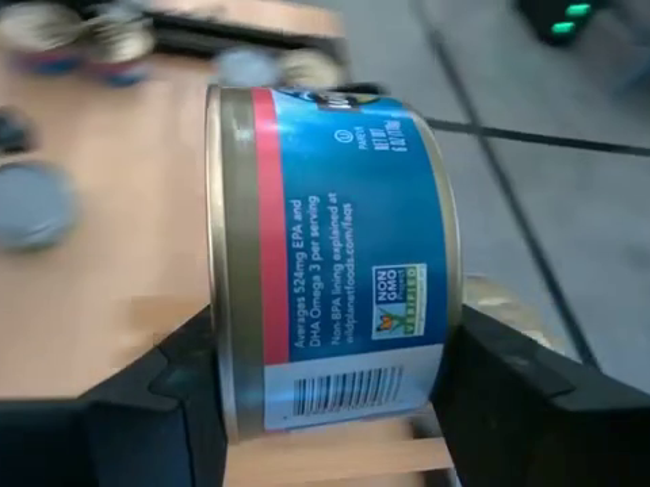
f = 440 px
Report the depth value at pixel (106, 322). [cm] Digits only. 38.3
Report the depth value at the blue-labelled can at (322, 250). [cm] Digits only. 7.5
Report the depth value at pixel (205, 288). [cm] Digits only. 43.5
